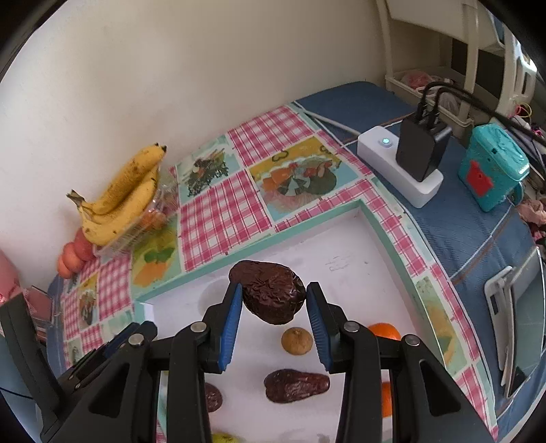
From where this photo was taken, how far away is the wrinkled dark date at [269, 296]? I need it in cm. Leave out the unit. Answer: 11.2
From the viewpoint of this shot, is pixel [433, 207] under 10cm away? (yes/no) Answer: no
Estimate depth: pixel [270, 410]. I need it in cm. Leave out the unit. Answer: 14.8
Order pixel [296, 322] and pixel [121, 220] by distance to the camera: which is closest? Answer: pixel [296, 322]
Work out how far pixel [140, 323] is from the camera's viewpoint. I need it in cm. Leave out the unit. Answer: 20.4
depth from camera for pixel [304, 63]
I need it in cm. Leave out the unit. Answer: 29.2
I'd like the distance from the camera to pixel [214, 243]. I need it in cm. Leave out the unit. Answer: 24.6
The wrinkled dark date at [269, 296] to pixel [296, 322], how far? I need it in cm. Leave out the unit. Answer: 8.7
